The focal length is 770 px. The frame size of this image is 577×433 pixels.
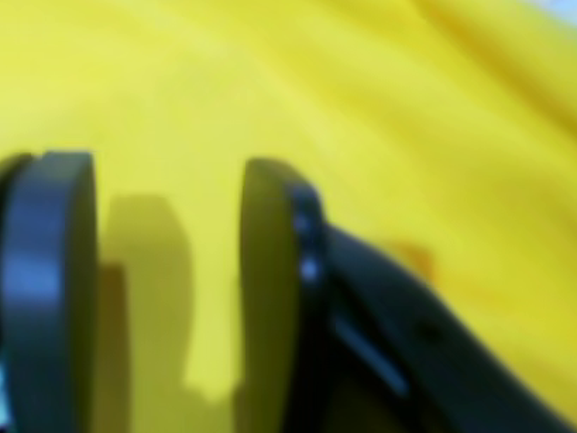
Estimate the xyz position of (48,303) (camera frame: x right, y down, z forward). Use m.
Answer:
(-0.027, 0.010, 0.084)

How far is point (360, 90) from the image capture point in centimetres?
16.7

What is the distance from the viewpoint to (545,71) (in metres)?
0.170

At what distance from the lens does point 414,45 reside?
0.170 meters

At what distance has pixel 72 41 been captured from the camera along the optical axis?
6.23 inches

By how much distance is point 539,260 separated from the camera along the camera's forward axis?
0.166m

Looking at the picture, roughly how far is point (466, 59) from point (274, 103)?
41mm

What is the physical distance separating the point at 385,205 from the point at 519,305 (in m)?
0.033

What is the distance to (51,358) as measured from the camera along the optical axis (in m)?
0.085

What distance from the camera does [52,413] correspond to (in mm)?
87

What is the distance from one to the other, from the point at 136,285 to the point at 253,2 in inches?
2.58

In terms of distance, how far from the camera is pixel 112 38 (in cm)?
16.0

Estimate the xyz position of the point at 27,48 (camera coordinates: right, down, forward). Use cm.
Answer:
(-5.5, -3.5, 15.6)

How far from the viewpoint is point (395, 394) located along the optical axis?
0.079 meters

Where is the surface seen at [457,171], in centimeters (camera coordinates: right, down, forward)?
(3.3, -0.9, 16.6)
